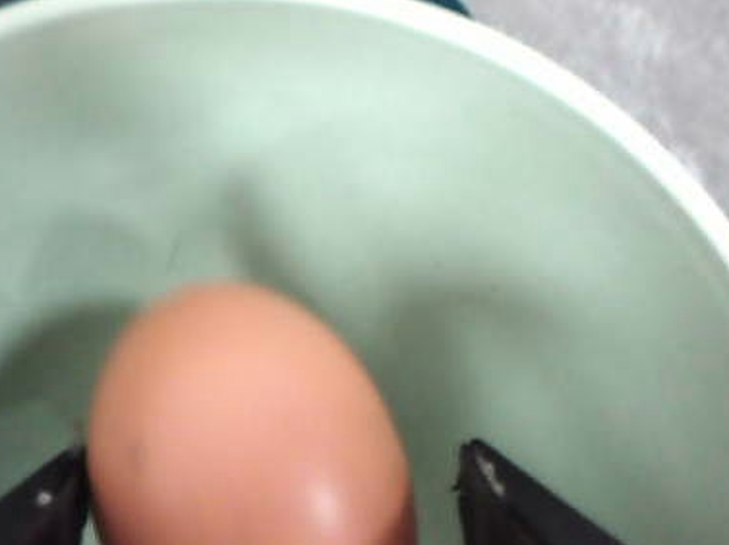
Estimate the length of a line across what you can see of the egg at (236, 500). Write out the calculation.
Real size: about 4.0 cm
Opposite edges: (95, 521), (409, 476)
Size in the image = sqrt((409 - 95)^2 + (521 - 476)^2) = 317 px
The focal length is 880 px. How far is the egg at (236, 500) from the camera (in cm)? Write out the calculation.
Distance from the camera = focal length * real size / size in the image = 880 * 4.0 / 317 = 11.1 cm
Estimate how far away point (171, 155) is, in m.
0.128
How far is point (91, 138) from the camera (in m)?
0.119
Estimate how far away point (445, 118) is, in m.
0.117
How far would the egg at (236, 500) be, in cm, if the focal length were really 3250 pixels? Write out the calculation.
Distance from the camera = focal length * real size / size in the image = 3250 * 4.0 / 317 = 41.0 cm
